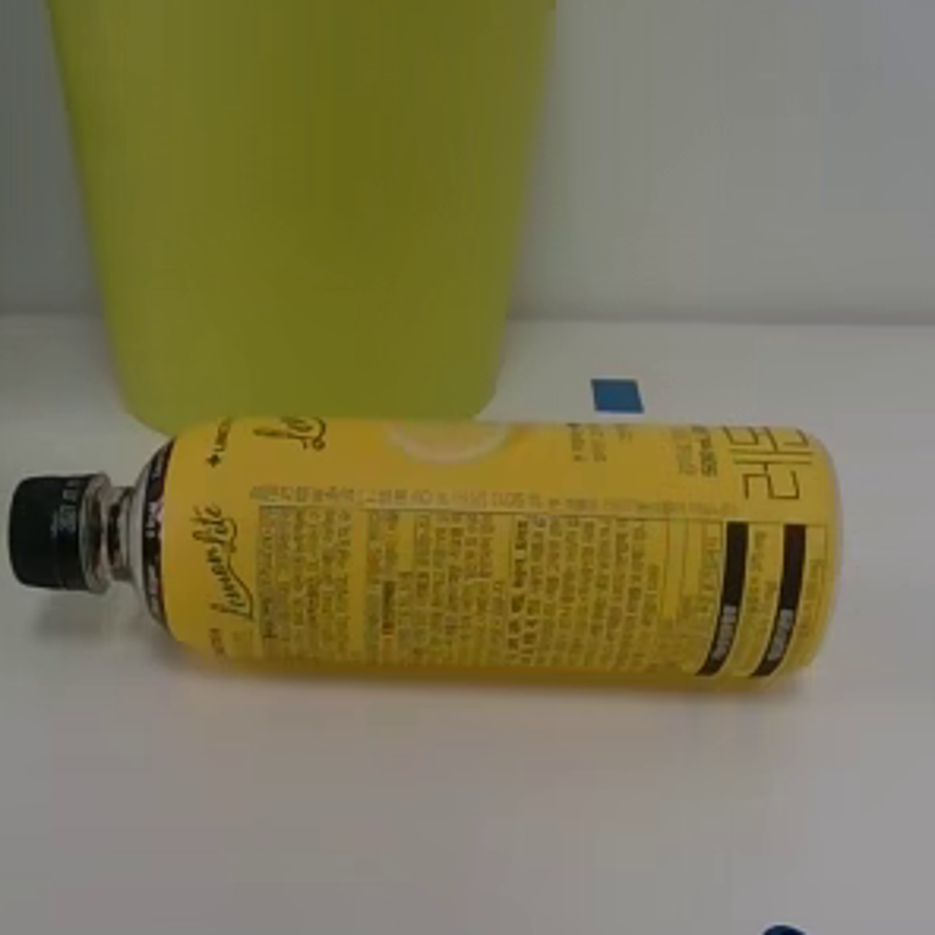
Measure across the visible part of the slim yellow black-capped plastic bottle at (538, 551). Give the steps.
Real span ≈ 20.5 cm
Edges: (10, 536), (837, 560)
Span in pixels = sqrt((837 - 10)^2 + (560 - 536)^2) = 827 px
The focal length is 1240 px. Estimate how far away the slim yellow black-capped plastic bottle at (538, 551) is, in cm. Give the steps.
Depth = focal length * real span / span in pixels = 1240 * 20.5 / 827 = 30.7 cm
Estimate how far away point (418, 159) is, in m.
0.41
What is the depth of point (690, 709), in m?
0.32
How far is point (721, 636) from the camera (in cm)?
29.7
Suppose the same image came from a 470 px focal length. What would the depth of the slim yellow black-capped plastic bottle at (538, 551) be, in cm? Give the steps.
Depth = focal length * real span / span in pixels = 470 * 20.5 / 827 = 11.7 cm
